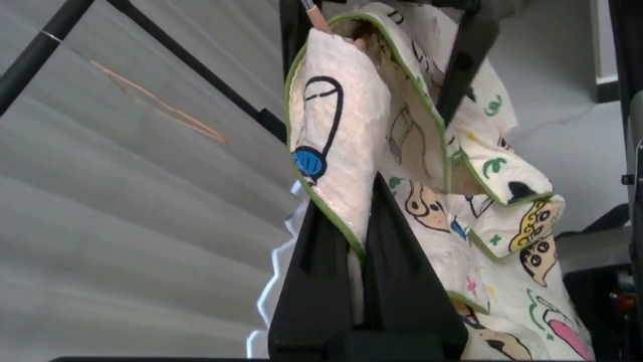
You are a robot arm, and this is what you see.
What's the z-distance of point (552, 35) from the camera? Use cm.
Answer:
125.0 cm
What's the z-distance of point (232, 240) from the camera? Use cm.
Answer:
136.6 cm
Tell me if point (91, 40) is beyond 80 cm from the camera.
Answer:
Yep
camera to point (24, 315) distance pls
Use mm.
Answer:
860 mm
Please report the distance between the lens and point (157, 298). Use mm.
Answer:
1123 mm
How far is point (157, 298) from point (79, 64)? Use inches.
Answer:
31.9 in
